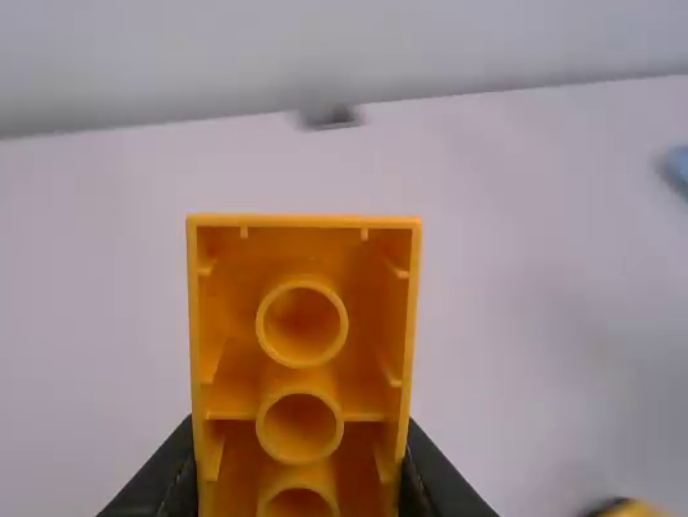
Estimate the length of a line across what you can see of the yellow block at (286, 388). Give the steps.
Physical size ≈ 3.4 cm
Edges: (191, 388), (411, 388)
Size in the image = 411 - 191 = 220 px
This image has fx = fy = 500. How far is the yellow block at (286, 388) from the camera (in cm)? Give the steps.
Depth = focal length × physical size / size in the image = 500 × 3.4 / 220 = 7.7 cm
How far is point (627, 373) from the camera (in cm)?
36.3
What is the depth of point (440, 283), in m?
0.374
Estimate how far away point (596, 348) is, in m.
0.370
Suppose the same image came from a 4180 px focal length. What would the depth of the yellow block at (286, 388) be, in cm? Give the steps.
Depth = focal length × physical size / size in the image = 4180 × 3.4 / 220 = 64.6 cm
